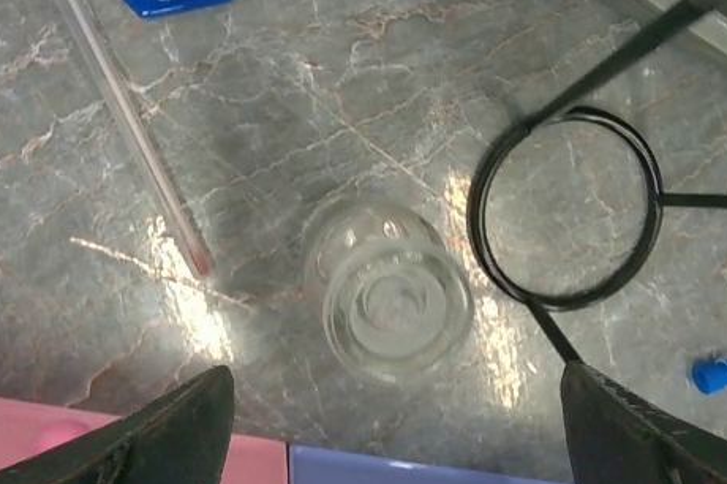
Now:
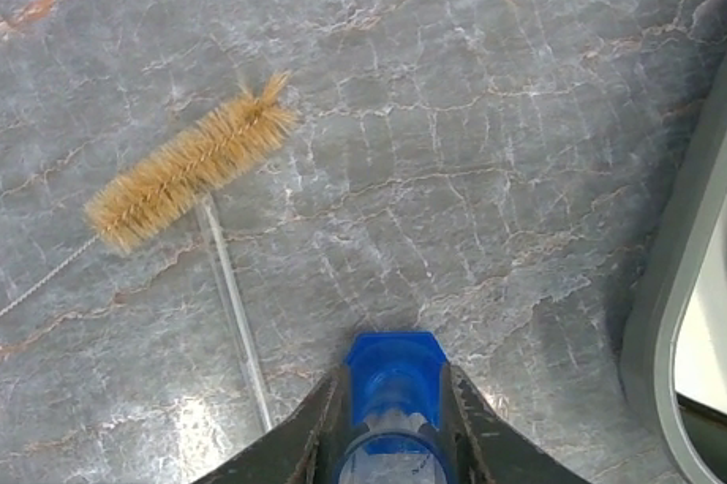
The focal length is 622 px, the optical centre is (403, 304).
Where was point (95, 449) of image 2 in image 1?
out of view
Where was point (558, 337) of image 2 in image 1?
out of view
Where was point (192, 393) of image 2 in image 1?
out of view
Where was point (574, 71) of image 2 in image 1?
out of view
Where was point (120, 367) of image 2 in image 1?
out of view
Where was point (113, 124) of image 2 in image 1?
out of view
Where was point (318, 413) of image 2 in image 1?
on the gripper
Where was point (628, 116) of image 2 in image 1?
out of view
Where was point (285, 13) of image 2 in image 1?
out of view
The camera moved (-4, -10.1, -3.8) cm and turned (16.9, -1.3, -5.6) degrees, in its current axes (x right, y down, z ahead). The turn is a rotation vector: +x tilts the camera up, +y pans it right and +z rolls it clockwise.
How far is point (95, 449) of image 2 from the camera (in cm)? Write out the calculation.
Same point in image 1: out of view, so can't triangulate
Depth by eye ≈ 25.1 cm
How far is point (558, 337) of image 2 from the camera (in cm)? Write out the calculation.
Same point in image 1: out of view, so can't triangulate
Depth by eye ≈ 28.2 cm
